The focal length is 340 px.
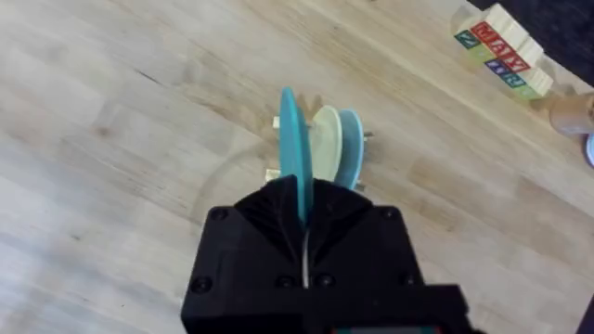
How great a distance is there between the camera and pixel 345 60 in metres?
0.458

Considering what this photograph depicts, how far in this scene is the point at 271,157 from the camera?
17.46 inches

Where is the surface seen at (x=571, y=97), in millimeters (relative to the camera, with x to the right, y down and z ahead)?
(394, -94, 494)

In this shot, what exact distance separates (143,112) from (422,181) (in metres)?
0.382

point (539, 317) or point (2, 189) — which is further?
point (539, 317)

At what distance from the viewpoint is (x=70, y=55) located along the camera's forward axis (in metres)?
0.400

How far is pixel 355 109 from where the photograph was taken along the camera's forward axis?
0.462 meters

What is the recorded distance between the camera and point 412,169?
479 mm

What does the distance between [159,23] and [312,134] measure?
0.232 meters

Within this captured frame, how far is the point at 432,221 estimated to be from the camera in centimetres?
48.6

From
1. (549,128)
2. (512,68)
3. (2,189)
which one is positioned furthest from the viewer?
(549,128)

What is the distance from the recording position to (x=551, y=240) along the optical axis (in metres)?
0.522

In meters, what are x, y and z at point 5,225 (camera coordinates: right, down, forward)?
(-0.342, 0.074, 0.392)

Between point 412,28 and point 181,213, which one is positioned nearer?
point 181,213

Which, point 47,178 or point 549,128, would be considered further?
point 549,128

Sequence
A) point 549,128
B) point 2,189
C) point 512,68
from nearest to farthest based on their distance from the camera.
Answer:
point 2,189 → point 512,68 → point 549,128

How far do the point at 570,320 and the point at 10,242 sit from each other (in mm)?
787

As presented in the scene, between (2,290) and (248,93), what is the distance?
0.369 metres

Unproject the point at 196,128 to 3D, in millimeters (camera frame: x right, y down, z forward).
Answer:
(-132, -42, 426)

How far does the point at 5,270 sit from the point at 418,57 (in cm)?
58.2

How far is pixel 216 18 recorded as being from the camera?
1.403ft

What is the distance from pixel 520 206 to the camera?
51.1 centimetres

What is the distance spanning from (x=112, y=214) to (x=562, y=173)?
644 mm
